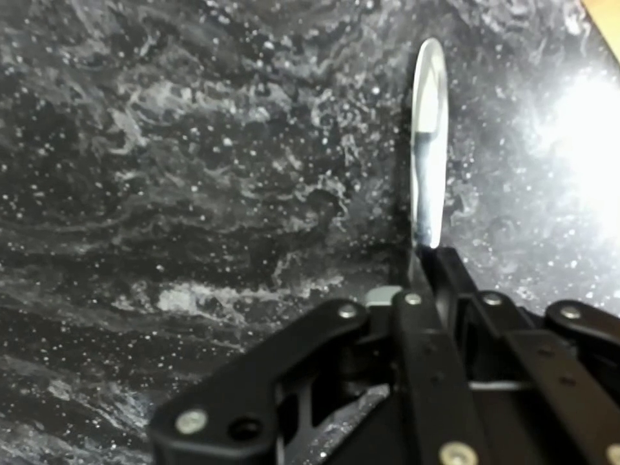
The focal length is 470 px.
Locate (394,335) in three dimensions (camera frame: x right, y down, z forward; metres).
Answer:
(0.020, 0.024, 0.109)

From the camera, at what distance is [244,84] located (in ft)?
0.52

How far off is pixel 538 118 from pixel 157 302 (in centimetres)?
15.1

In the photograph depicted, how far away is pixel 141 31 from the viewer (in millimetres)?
154

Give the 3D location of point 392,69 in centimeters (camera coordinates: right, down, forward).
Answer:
(2.8, -5.4, 15.7)

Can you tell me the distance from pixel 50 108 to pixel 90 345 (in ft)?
0.28

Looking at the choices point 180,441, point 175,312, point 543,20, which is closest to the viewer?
point 180,441

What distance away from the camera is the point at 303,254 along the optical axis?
0.17 meters

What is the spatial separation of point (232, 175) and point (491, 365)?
10.3 centimetres

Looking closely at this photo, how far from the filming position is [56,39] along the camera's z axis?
0.508 ft

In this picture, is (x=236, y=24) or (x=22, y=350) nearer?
(x=236, y=24)

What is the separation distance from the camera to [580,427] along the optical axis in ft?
0.24

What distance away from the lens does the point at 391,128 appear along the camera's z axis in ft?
0.53

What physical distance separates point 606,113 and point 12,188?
0.21 meters

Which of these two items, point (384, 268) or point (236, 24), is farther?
point (384, 268)

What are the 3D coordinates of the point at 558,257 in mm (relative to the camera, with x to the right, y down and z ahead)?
(94, 9, 174)

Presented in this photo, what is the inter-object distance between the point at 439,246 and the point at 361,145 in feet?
0.15

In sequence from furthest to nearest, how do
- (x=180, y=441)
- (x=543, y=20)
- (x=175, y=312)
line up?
(x=175, y=312), (x=543, y=20), (x=180, y=441)

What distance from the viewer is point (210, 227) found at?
0.17 m

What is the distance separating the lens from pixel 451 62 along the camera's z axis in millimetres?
156

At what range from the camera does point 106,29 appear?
15.4 centimetres

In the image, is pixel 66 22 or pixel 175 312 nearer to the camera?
pixel 66 22

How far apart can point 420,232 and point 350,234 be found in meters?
0.03
